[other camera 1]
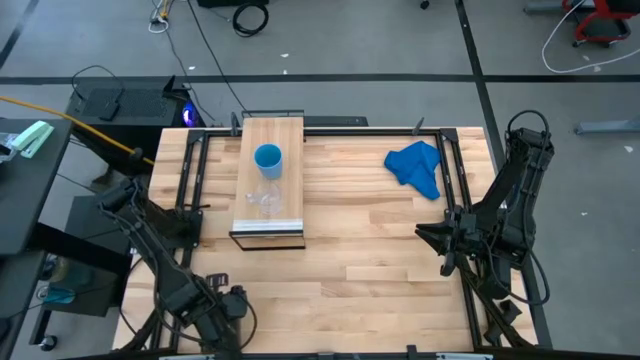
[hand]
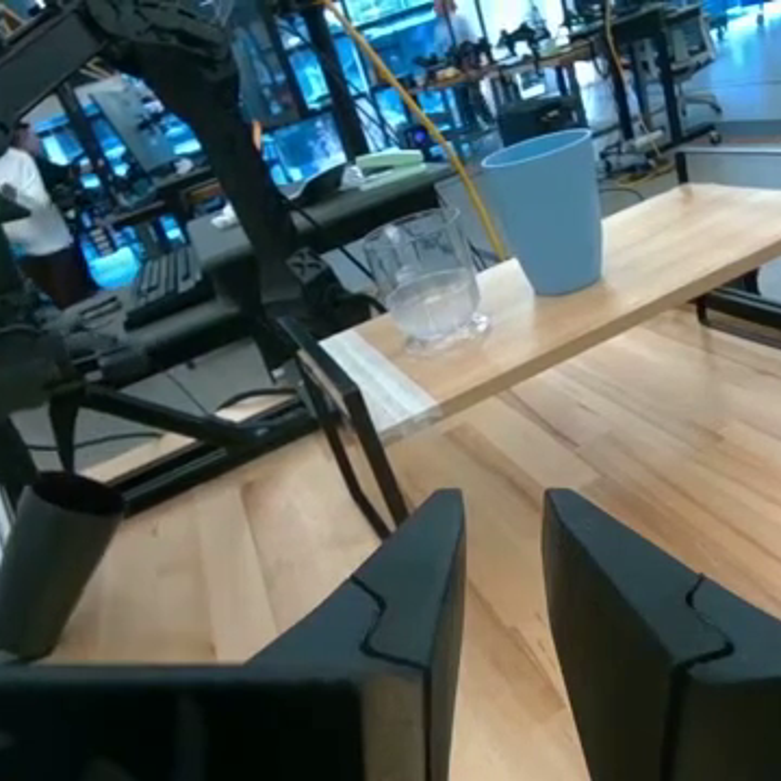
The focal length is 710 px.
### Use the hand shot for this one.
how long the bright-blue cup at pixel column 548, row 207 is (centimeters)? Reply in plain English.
Roughly 11.5 cm.

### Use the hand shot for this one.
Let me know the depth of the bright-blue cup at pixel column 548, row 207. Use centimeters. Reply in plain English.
The camera is 48.6 cm from the bright-blue cup at pixel column 548, row 207.

